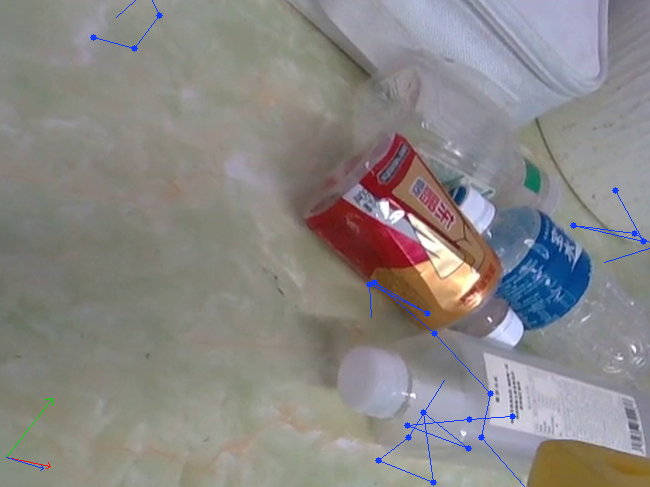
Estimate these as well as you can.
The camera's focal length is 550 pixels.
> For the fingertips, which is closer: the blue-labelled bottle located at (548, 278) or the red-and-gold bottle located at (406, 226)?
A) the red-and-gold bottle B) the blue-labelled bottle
A) the red-and-gold bottle
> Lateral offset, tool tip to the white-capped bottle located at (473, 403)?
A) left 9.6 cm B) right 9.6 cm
B) right 9.6 cm
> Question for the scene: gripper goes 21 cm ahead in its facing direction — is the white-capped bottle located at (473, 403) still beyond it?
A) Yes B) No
B) No
